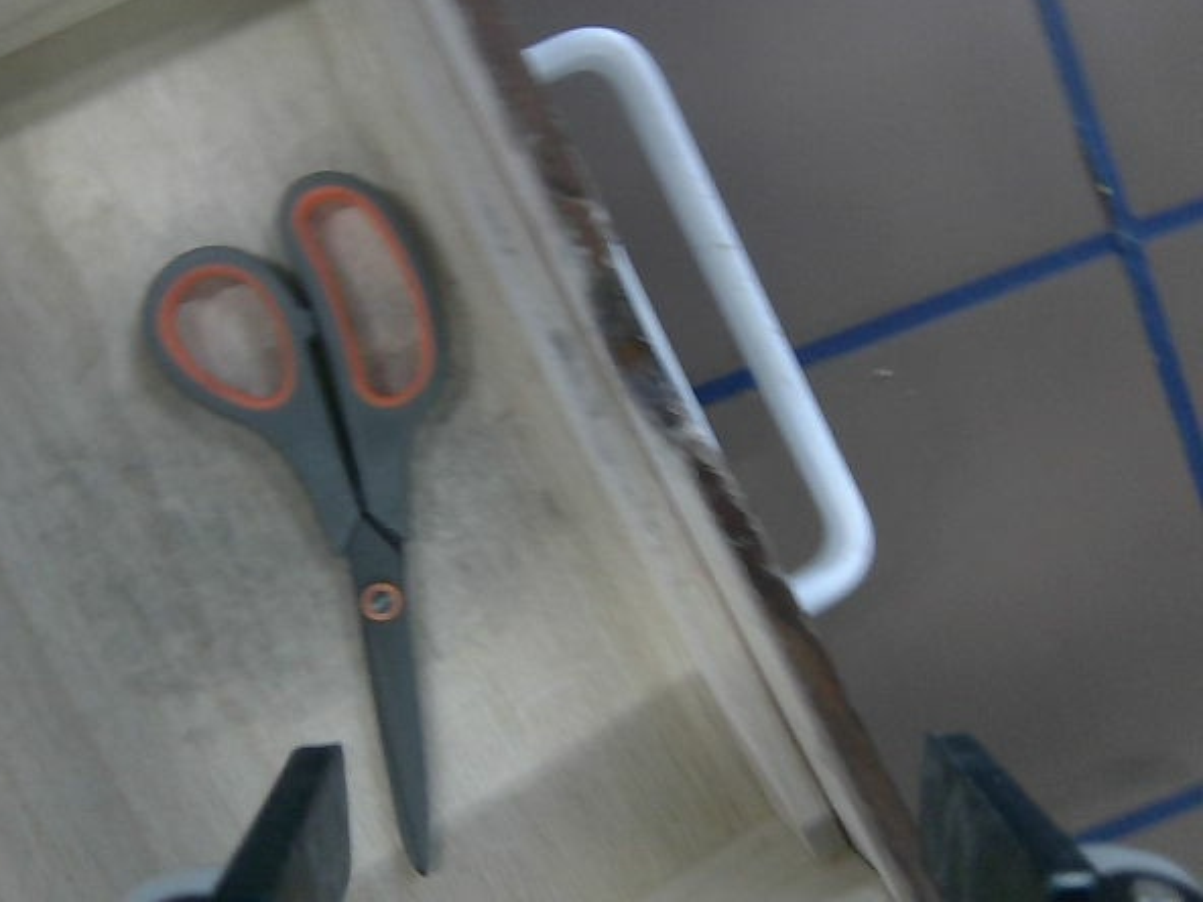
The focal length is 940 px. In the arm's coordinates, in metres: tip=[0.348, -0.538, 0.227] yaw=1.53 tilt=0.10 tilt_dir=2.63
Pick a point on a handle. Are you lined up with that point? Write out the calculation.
Handle: at (604, 53)
Going straight down, the gripper lands at: (583, 608)
Gap right in the picture ≈ 0.007 m
Gap up in the picture ≈ 0.148 m
Picture right, in the arm's axes = (cos(yaw), sin(yaw)) = (cos(1.53), sin(1.53)) = (0.041, 0.999)
Picture up, in the arm's axes = (-sin(yaw), cos(yaw)) = (-0.999, 0.041)
Move = gap right × picture right + gap up × picture up = 0.007 × (0.041, 0.999) + 0.148 × (-0.999, 0.041) = (-0.148, 0.013) m
Target = tip + move = (0.348, -0.538) + (-0.148, 0.013) = (0.200, -0.525) m
Length of the move = √((-0.148)² + 0.013²) = 0.149 m
Lined up (within 0.02 m)? 0.149 ≥ 0.02, so no
